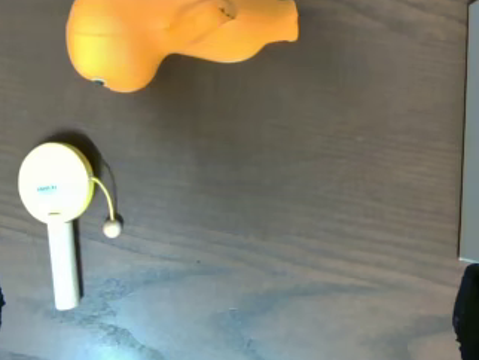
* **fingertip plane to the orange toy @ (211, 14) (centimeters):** 18.8
